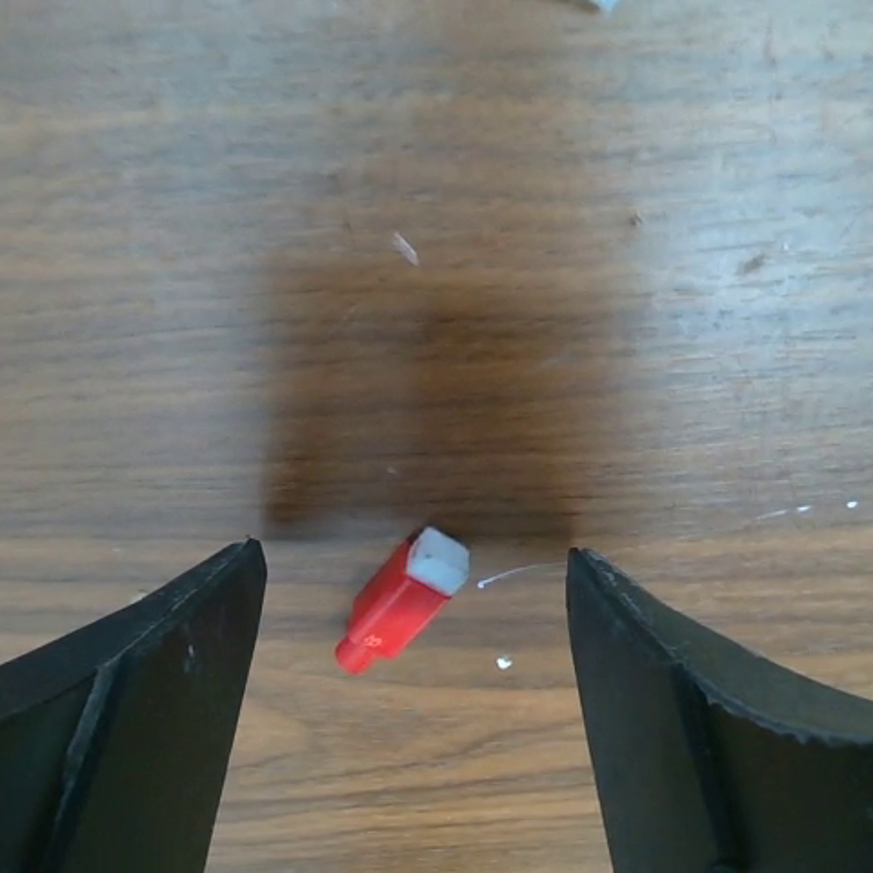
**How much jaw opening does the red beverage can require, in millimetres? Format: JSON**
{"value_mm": null}

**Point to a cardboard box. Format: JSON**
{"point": null}

